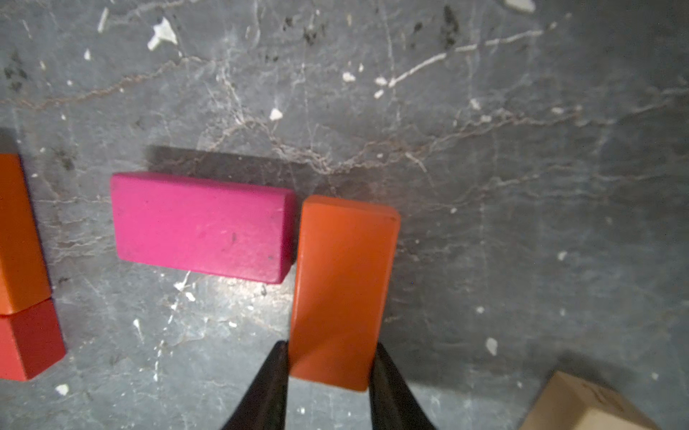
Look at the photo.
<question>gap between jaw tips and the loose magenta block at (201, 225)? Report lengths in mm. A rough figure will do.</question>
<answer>About 66 mm</answer>
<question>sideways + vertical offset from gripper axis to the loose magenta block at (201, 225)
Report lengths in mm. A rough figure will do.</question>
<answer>44 mm to the left and 49 mm up</answer>
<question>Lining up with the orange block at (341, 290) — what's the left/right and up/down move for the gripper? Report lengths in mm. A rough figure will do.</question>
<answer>2 mm to the right and 34 mm up</answer>
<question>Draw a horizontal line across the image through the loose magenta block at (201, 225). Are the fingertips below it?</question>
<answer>Yes</answer>
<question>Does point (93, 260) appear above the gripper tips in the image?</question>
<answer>Yes</answer>
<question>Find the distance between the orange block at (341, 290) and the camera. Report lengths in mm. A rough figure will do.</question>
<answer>About 76 mm</answer>
